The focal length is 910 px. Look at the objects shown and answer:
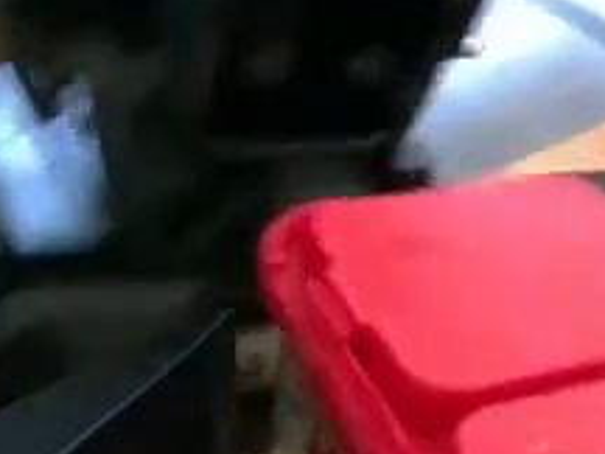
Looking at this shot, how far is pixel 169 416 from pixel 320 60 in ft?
0.288

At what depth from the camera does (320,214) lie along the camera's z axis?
0.101m

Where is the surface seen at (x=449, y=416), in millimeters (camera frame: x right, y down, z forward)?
(13, 16, 78)

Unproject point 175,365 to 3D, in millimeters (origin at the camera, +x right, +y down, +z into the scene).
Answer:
(-12, 13, 93)

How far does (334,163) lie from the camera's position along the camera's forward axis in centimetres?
18.4

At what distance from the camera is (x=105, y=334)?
0.484 ft

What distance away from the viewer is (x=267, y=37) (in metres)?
0.156

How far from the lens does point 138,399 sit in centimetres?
8.6

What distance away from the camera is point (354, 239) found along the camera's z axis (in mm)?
97

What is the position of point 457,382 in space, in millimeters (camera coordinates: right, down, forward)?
(14, 14, 79)

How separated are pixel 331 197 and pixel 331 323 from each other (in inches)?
3.55

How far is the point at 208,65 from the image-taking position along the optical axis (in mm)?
159

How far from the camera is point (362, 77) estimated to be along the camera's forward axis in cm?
16.9

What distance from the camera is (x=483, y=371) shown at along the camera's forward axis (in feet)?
0.261

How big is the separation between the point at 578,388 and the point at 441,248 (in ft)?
0.075
